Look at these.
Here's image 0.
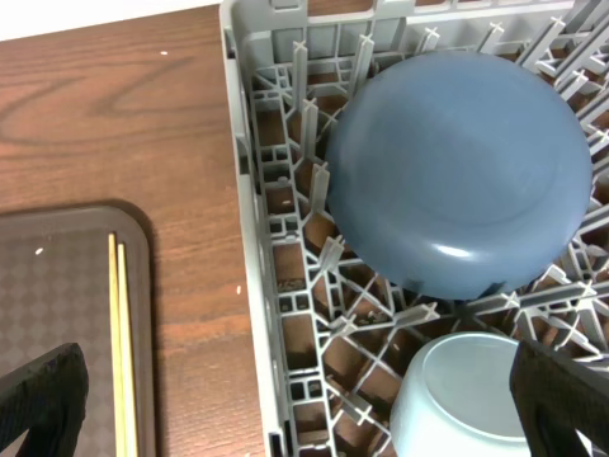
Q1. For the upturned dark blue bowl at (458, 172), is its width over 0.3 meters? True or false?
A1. False

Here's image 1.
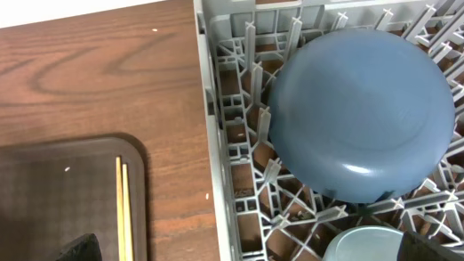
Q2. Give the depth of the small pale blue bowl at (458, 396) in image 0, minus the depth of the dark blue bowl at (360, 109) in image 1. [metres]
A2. -0.044

